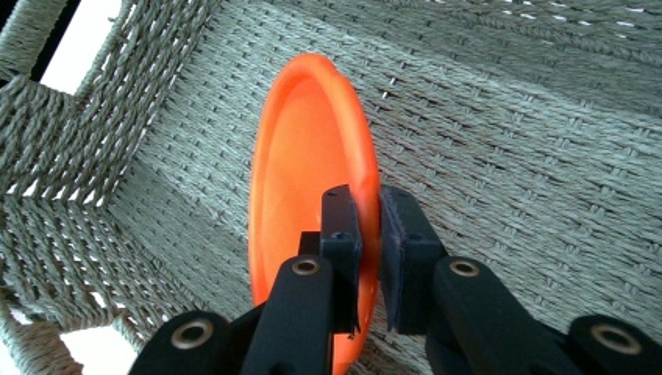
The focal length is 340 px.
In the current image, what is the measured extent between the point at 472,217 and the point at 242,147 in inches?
6.55

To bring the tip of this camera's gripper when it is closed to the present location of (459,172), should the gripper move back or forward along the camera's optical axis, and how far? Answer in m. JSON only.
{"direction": "forward", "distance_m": 0.077}

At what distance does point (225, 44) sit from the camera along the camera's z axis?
0.282 meters

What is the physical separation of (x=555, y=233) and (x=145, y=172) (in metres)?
0.301

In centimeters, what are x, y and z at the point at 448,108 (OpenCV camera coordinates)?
(7.0, -4.7, 19.8)

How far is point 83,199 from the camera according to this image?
28.0 centimetres

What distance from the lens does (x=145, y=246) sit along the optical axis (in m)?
0.278

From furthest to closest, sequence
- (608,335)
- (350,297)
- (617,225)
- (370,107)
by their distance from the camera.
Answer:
(370,107)
(617,225)
(350,297)
(608,335)

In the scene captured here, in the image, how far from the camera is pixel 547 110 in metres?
0.177

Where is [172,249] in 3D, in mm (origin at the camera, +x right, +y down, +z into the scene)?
(-124, 48, 266)

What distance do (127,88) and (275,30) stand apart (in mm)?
126

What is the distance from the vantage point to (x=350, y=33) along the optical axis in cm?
23.5

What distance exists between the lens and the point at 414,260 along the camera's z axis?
74 millimetres

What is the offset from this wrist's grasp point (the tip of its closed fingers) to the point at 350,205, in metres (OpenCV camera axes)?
(-0.003, -0.004, -0.018)

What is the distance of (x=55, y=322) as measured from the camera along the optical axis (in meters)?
0.159

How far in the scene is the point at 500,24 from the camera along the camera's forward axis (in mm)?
192

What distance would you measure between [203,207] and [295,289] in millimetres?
216

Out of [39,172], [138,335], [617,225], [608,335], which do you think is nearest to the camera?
[608,335]

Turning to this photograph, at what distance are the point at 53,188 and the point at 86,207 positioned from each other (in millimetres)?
29

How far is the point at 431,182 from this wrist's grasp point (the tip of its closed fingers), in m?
0.097

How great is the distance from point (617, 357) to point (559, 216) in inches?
5.45

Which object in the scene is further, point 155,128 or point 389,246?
point 155,128

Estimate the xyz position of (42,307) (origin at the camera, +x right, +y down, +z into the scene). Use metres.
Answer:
(-0.138, 0.057, 0.162)

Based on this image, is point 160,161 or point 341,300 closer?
point 341,300

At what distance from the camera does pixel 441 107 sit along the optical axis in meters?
0.200

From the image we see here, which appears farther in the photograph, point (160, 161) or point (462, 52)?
point (160, 161)

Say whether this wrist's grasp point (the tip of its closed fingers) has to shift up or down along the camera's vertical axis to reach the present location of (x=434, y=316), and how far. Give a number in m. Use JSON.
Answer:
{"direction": "down", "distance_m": 0.019}
